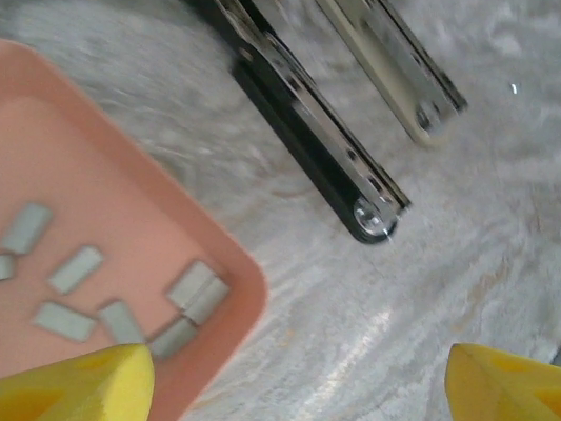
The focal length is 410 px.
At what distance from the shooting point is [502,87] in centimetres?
34.3

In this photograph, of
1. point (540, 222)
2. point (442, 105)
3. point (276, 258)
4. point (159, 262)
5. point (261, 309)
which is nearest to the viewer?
point (261, 309)

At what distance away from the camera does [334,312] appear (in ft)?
0.856

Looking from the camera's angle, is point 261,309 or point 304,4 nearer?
point 261,309

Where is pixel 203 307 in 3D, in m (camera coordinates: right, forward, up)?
(-0.043, 0.231, -0.054)

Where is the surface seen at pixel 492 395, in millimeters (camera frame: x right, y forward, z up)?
(37, 71, -33)

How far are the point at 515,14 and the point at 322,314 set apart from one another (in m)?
0.325

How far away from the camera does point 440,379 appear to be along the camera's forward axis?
0.276 metres

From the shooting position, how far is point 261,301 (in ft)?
0.679

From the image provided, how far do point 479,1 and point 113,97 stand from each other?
31.6 cm

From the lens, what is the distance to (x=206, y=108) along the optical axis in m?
0.259

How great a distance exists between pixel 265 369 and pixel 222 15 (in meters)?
0.212

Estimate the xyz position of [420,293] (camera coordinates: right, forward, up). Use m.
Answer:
(0.097, 0.283, -0.057)

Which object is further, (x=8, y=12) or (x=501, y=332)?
(x=501, y=332)

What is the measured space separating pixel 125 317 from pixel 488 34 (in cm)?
36.0

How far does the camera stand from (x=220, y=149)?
257 millimetres

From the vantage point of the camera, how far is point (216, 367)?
0.196 meters

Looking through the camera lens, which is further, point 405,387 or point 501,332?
point 501,332

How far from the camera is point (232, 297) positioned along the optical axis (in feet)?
0.776

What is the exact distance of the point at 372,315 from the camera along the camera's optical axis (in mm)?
269

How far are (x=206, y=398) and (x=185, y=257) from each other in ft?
0.259

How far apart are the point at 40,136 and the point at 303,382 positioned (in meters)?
0.204

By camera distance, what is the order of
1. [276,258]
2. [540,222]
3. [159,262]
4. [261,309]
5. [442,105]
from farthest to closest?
[540,222]
[442,105]
[276,258]
[159,262]
[261,309]
